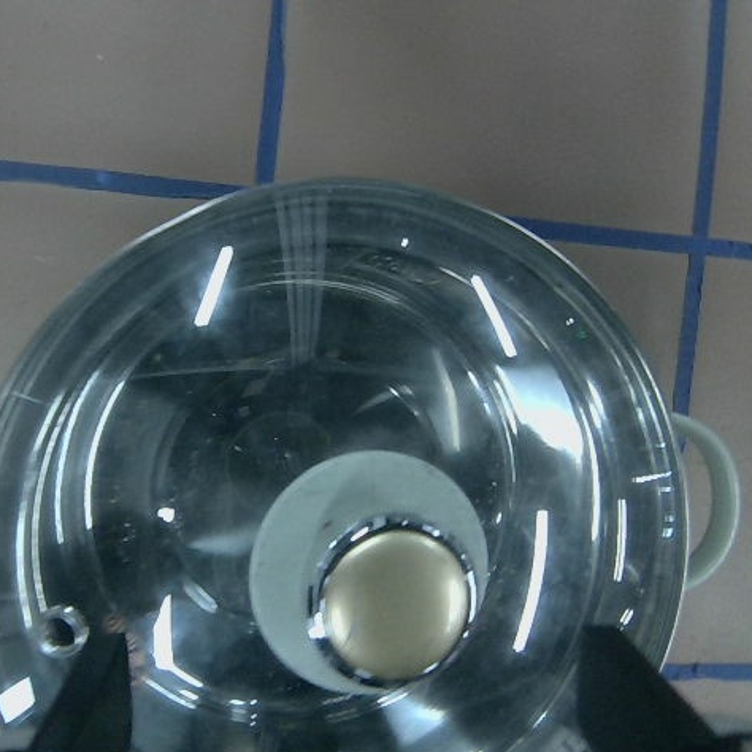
how wide the knob is?
Options: 74 mm | 38 mm | 145 mm | 282 mm
38 mm
Where along the depth axis is the knob, counting from the camera?
Options: 185 mm | 64 mm | 109 mm
185 mm
